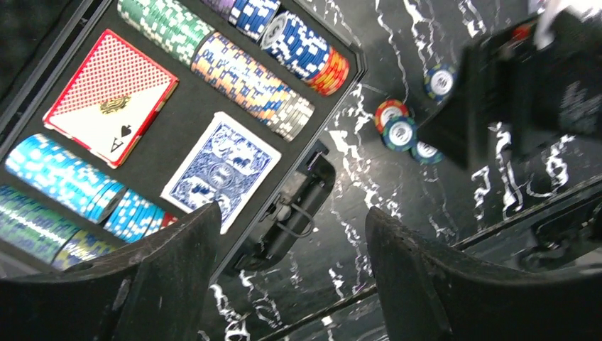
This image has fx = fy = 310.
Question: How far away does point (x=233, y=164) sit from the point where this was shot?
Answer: roughly 26.9 cm

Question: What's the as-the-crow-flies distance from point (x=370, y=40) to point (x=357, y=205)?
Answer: roughly 18.3 cm

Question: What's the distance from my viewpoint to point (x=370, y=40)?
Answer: roughly 33.1 cm

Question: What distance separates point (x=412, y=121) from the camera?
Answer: roughly 35.0 cm

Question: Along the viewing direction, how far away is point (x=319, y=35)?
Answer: roughly 26.8 cm

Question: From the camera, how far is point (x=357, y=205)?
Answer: roughly 35.5 cm

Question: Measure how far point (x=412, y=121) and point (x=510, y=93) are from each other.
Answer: roughly 14.2 cm

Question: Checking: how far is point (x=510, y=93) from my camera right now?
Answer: roughly 20.8 cm

